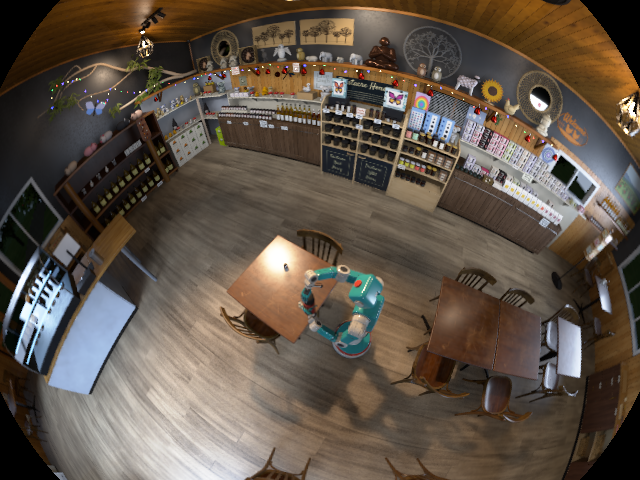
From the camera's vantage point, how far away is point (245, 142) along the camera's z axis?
3.989m

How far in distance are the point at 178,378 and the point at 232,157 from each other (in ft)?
13.535

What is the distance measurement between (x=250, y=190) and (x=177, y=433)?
364.9 cm

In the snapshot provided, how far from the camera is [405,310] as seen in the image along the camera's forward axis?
7.170 feet

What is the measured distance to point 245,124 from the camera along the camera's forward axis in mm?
3546

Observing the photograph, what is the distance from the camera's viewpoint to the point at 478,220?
2.808m

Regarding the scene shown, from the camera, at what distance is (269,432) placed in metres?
1.414

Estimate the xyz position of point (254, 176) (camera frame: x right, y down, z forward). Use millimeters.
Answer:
(-1187, -1151, 3628)

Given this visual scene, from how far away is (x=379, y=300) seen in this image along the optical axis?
3.721 ft

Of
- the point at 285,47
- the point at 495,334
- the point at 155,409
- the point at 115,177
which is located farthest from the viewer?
the point at 115,177

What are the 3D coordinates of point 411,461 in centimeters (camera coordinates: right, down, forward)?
(91.0, 220.4, 114.5)

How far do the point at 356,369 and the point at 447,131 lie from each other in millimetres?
3150

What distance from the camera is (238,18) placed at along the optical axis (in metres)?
2.080

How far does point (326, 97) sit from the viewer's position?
2612mm

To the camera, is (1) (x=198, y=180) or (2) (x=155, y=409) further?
(1) (x=198, y=180)

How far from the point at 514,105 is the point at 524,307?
2.865m

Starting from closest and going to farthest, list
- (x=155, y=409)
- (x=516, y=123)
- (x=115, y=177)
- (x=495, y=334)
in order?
1. (x=495, y=334)
2. (x=155, y=409)
3. (x=516, y=123)
4. (x=115, y=177)

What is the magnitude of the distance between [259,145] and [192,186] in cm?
156.6

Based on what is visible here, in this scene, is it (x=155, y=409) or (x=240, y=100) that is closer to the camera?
(x=155, y=409)

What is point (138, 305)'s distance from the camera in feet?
6.916

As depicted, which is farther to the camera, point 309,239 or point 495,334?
point 309,239

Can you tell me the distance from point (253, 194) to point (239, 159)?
1.302 metres

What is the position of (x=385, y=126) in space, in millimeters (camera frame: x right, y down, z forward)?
(890, -1542, 2525)
